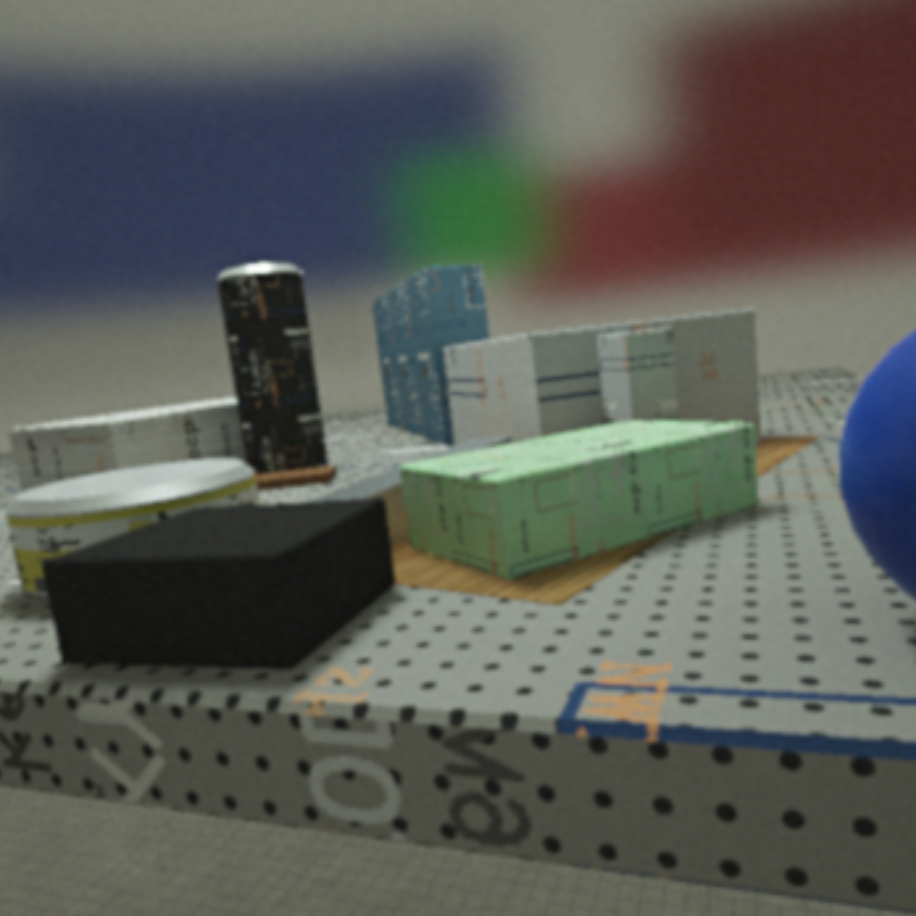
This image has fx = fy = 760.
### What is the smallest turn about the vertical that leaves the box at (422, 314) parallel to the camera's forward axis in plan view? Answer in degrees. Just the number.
14

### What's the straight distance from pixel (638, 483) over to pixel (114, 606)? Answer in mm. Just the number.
155

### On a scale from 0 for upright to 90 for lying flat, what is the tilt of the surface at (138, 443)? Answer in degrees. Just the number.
0

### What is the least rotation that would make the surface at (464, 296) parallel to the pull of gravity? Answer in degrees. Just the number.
0

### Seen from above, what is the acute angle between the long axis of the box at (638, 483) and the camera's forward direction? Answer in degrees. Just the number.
60

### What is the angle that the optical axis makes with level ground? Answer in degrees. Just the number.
8

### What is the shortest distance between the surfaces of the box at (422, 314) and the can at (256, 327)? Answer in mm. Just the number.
94

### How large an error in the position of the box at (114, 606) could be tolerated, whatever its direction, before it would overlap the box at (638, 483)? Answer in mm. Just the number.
24

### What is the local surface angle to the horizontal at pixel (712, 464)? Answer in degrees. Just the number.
90

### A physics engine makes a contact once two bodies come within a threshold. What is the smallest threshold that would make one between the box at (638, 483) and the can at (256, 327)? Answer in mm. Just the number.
228

